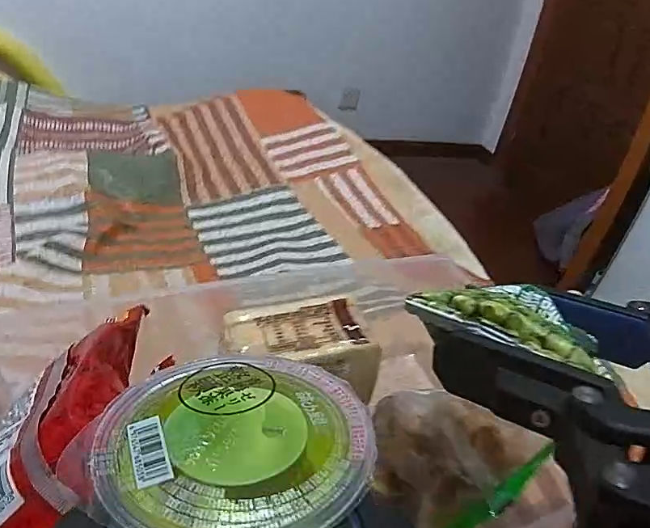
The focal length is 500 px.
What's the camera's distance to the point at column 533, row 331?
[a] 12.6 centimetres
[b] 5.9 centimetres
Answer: [a]
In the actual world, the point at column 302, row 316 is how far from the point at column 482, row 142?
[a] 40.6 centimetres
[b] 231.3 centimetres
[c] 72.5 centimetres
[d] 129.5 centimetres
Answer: [b]
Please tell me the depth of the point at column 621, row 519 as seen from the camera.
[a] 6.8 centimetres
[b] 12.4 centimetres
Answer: [a]
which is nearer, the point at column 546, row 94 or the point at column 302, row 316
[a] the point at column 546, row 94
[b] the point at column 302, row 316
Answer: [b]
